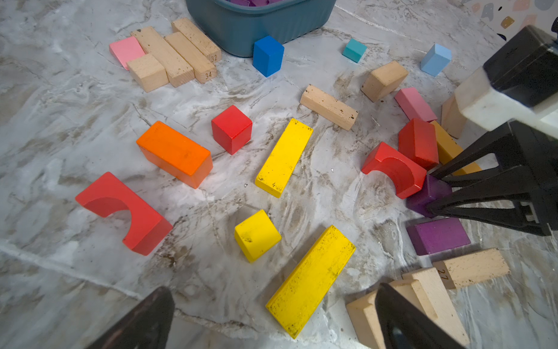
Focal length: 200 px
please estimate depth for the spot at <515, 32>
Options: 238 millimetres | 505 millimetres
505 millimetres
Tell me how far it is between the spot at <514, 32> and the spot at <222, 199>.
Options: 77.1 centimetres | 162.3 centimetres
77.1 centimetres
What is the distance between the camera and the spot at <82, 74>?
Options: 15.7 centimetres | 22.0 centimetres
22.0 centimetres
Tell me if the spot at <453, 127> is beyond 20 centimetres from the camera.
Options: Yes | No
Yes
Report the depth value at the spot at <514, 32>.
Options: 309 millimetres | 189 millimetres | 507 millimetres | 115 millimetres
507 millimetres
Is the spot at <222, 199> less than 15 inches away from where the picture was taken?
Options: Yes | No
Yes
